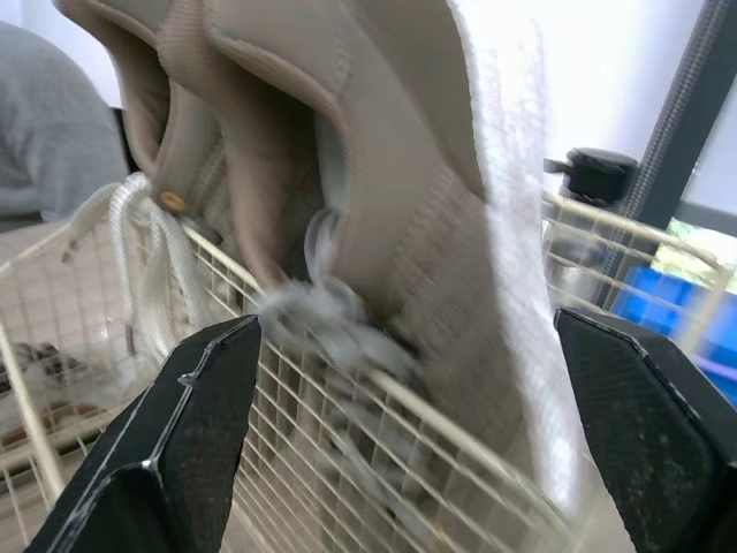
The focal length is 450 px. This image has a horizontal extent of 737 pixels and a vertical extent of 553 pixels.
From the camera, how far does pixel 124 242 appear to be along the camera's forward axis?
0.199 meters

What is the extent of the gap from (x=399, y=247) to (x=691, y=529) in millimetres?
75

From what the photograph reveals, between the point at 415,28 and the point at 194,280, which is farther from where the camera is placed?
the point at 194,280

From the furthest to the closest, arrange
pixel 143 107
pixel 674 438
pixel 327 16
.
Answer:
pixel 143 107 > pixel 327 16 > pixel 674 438

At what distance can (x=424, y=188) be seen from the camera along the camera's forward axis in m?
0.105

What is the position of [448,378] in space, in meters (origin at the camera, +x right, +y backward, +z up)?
(0.022, -0.118, -0.026)

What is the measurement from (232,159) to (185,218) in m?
0.059

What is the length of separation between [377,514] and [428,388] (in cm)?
5.7

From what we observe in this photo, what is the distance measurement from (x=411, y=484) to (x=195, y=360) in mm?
86

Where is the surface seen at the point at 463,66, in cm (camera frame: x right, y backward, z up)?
(2.2, -10.1, 4.8)

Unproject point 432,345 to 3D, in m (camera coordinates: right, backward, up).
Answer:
(0.017, -0.117, -0.017)

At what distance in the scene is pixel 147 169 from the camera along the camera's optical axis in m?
0.185

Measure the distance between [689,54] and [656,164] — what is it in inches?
5.96

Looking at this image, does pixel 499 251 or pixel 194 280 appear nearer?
pixel 499 251

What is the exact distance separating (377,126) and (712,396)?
7.9 cm

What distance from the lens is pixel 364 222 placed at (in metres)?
0.108

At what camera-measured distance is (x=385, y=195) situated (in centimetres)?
10.6

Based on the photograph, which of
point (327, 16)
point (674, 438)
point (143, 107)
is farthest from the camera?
point (143, 107)

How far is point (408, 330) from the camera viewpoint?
11.9 centimetres

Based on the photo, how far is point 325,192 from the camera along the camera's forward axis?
13.9 cm

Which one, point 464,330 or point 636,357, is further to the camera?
point 464,330

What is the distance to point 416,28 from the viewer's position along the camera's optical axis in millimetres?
97

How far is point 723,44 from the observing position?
0.595 metres
